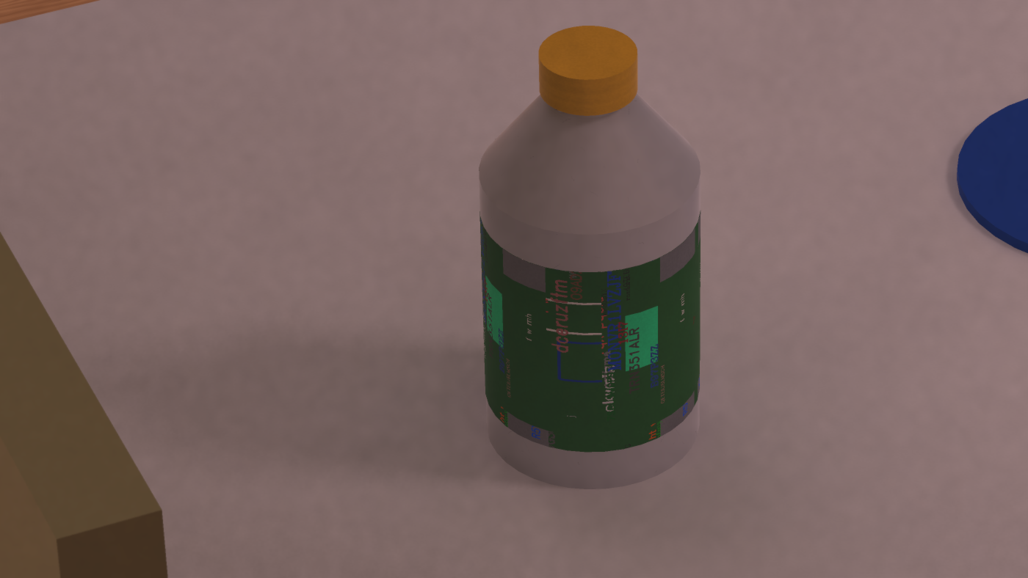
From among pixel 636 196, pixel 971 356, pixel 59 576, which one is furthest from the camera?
pixel 971 356

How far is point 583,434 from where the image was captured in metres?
1.377

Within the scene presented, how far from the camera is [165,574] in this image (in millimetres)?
803

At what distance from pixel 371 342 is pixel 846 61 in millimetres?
234

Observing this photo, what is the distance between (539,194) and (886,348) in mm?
166

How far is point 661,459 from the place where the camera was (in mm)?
1393

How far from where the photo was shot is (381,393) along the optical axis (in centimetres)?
143.3

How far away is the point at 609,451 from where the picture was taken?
54.40 inches

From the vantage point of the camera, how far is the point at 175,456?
140.8 centimetres

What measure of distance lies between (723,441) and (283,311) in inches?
6.37

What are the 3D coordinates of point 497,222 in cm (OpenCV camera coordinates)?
(-0.5, -2.0, 134.8)

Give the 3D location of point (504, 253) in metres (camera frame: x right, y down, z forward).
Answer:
(-0.003, -0.011, 1.351)

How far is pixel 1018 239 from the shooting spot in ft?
4.880

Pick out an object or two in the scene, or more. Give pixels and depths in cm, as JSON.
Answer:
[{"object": "bottle", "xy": [590, 274], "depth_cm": 134.1}]

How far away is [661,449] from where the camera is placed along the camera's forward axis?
1390mm

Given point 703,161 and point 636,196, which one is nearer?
point 636,196

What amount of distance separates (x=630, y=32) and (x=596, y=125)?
0.902ft

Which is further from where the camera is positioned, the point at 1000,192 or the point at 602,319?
the point at 1000,192
